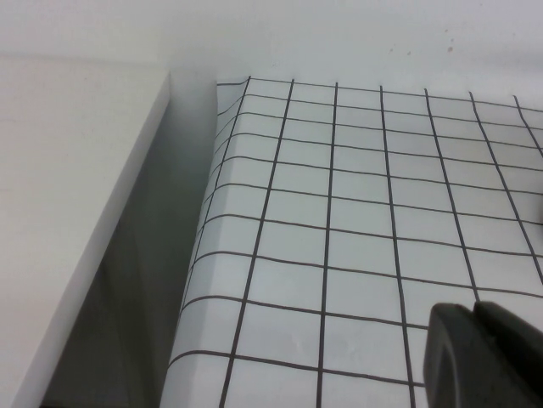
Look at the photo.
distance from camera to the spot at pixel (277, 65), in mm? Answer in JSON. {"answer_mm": 548}
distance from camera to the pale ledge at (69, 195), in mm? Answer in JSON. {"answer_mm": 384}
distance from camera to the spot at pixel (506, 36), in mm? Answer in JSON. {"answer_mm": 519}
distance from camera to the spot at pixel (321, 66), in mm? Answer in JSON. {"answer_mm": 545}
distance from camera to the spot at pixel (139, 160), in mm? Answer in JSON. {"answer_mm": 462}
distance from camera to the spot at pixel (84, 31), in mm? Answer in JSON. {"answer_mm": 542}
